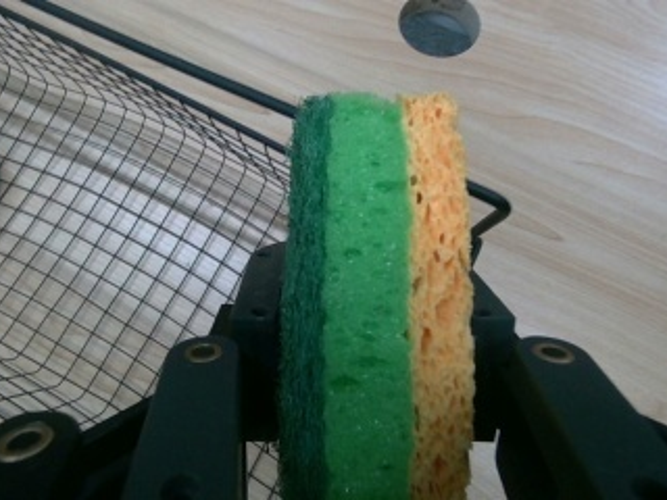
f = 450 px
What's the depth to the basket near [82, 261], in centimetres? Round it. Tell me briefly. The z-distance from the camera to the basket near [82, 261] is 23 cm.
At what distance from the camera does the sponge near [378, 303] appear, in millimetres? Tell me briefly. In this image, the depth of the sponge near [378, 303] is roughly 64 mm.
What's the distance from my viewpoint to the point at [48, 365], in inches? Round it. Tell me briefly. From where the picture was taken, the point at [48, 365] is about 9 in away.
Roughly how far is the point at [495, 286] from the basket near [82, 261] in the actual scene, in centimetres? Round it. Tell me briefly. distance from the point at [495, 286] to the basket near [82, 261] is roughly 22 cm
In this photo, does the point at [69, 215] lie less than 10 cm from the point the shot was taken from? Nope
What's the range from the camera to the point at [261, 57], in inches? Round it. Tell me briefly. From the viewpoint of this photo, the point at [261, 57] is 11 in away.
